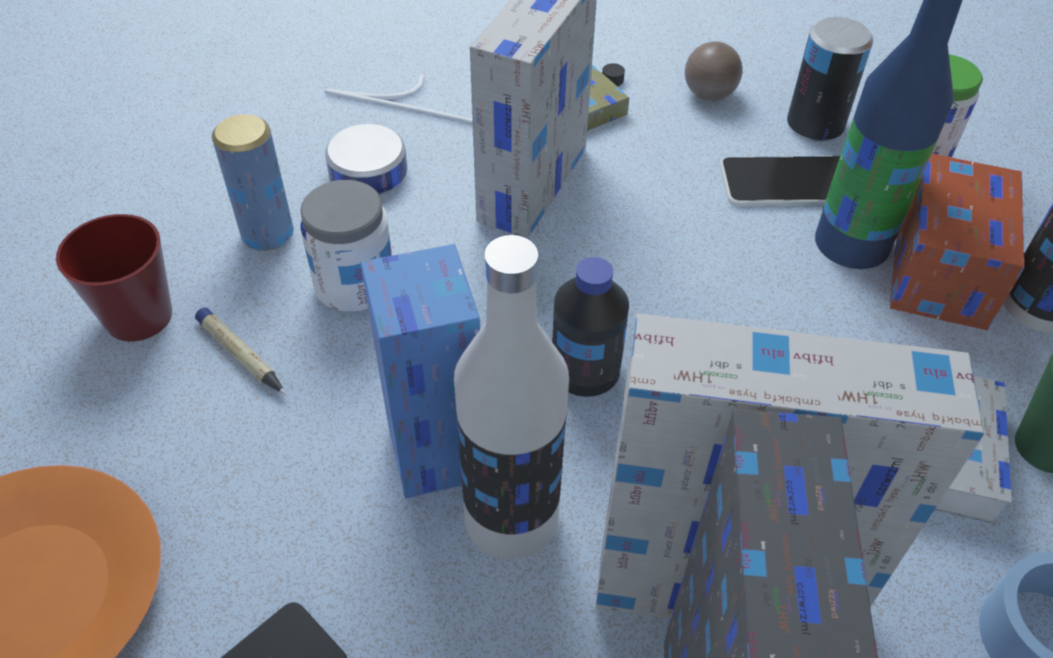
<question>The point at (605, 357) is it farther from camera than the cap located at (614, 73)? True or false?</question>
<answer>False</answer>
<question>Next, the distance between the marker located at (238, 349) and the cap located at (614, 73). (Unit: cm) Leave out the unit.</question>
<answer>55.8</answer>
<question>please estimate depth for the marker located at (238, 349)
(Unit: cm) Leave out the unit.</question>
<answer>87.7</answer>
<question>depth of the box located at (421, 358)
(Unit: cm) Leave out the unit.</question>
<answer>66.6</answer>
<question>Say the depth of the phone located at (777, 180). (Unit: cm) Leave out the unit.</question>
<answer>104.3</answer>
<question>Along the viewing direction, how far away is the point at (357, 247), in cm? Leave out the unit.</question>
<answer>86.1</answer>
